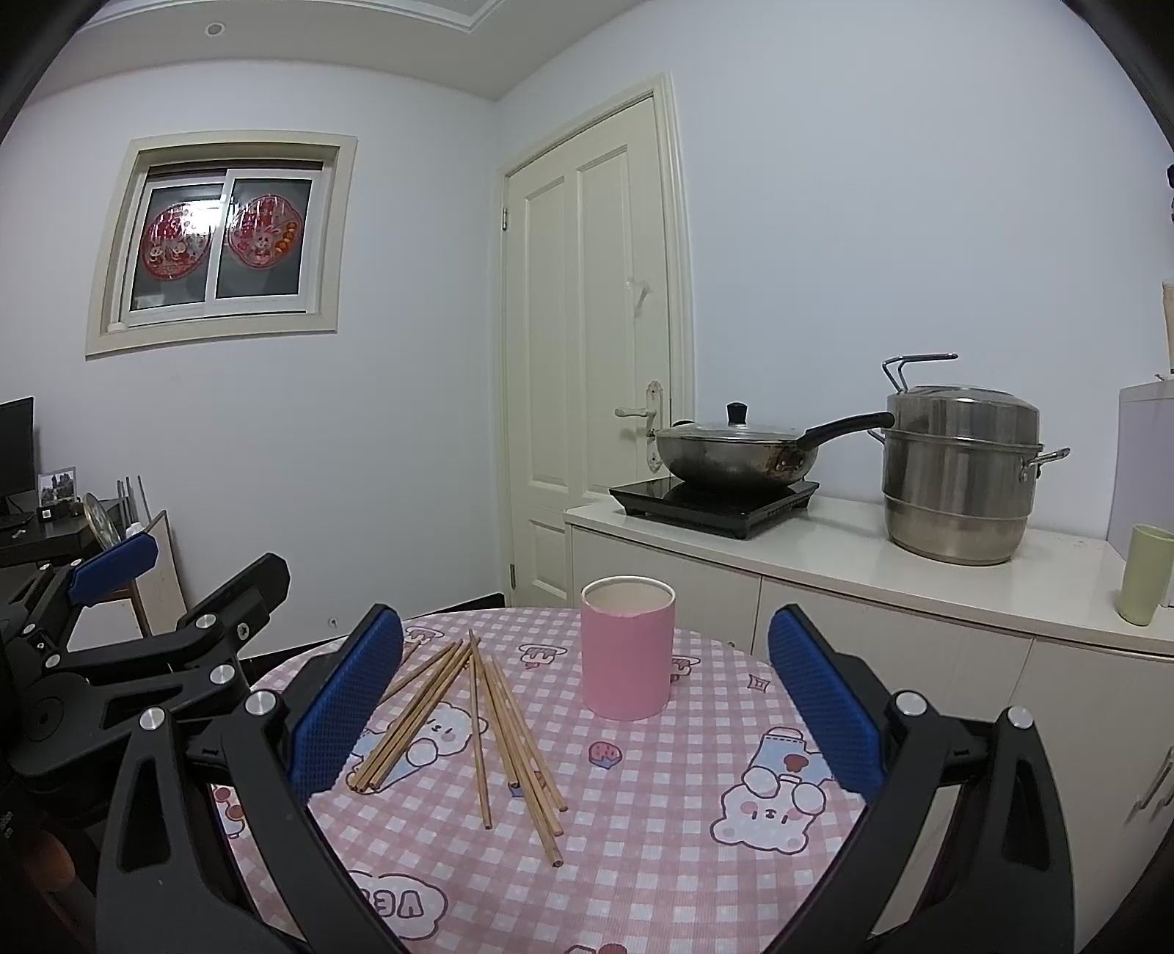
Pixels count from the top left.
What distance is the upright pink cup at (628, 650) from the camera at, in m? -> The estimated depth of the upright pink cup at (628, 650) from the camera is 0.338 metres.
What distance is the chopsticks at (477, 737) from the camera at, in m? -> The estimated depth of the chopsticks at (477, 737) from the camera is 0.322 metres.
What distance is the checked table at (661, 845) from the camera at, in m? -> The estimated depth of the checked table at (661, 845) from the camera is 0.215 metres.
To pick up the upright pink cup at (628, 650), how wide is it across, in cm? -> The width across the upright pink cup at (628, 650) works out to 7.7 centimetres.
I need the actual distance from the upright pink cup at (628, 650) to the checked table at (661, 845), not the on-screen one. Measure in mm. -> Straight-line distance, the upright pink cup at (628, 650) to the checked table at (661, 845): 157 millimetres.
